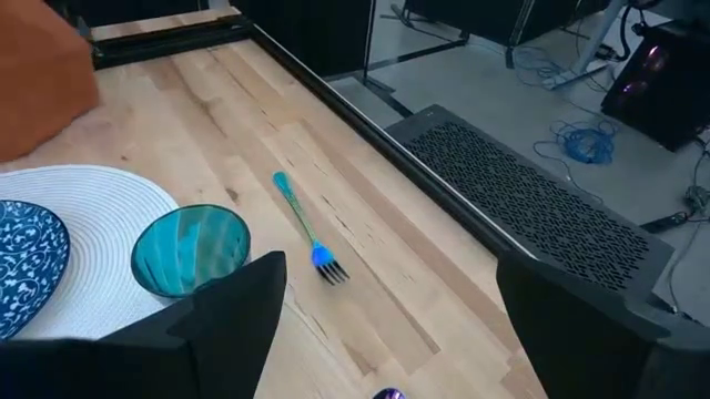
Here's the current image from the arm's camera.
**Forward gap along the gripper's pointing direction between gripper tips and the handle located at [282, 183]? Measure in m. Number only.**
0.373

**Forward gap along the gripper's pointing direction between gripper tips and the fork located at [334, 273]? Measure in m. Number only.**
0.252

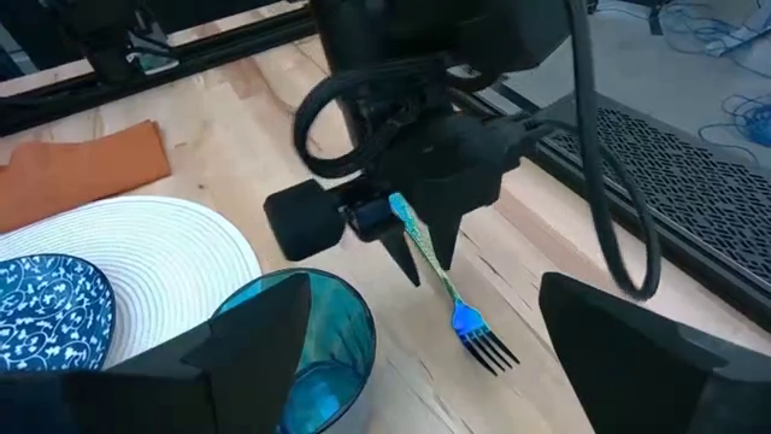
**Forward gap along the gripper's pointing direction between gripper tips and the fork located at [480, 341]? Measure in m. Number only.**
0.150

